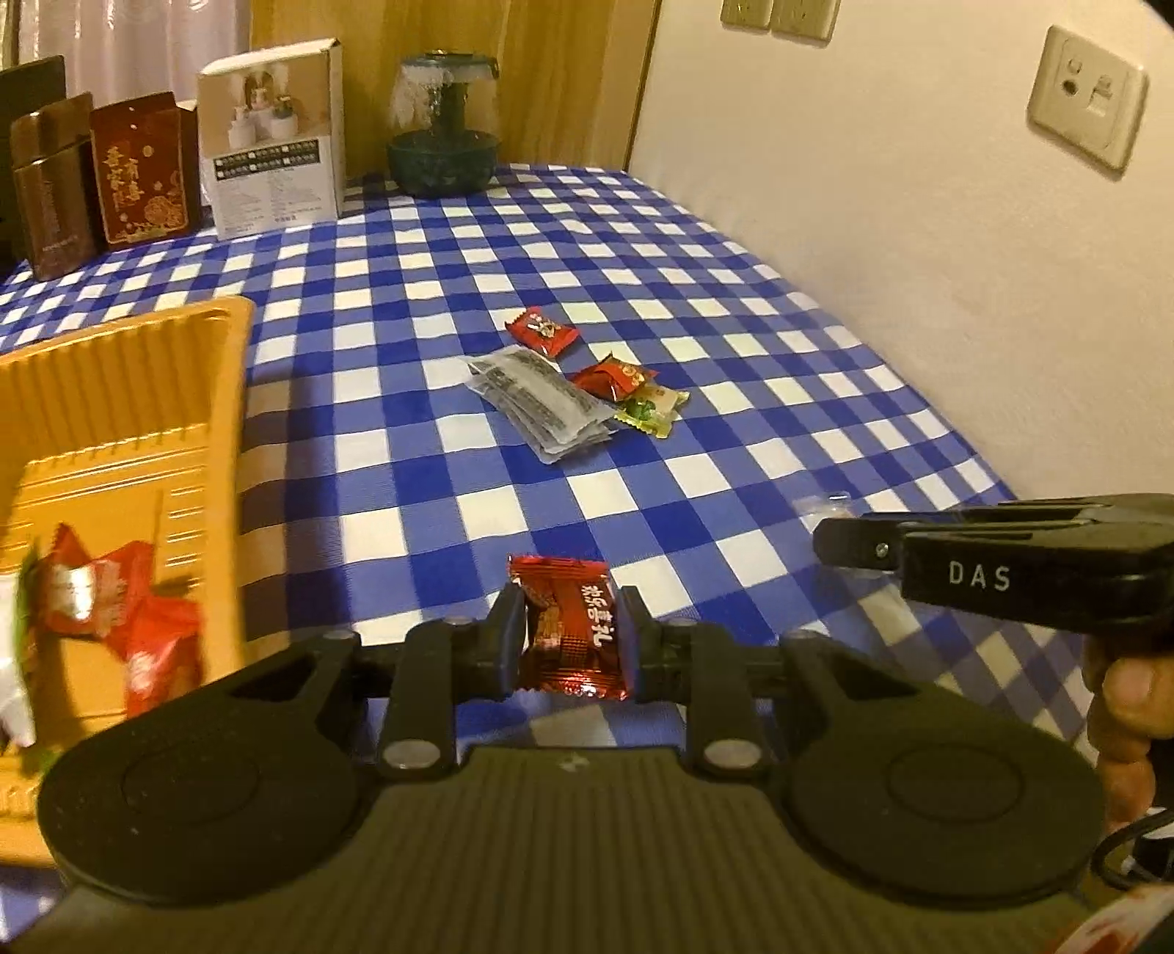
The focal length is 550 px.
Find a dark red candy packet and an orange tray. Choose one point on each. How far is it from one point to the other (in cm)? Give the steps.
Dark red candy packet: at (544, 336), depth: about 34.1 cm
Orange tray: at (119, 419), depth: about 23.6 cm
Difference across the image: about 25.0 cm
Depth difference = 34.1 - 23.6 = 10.5 cm
Distance = sqrt(difference across the image^2 + depth difference^2) = sqrt(25.0^2 + 10.5^2) = 27.1 cm
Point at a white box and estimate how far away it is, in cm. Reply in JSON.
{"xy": [271, 107], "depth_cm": 36.7}
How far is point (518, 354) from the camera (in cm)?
30.7
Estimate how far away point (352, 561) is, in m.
0.22
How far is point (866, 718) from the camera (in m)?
0.06
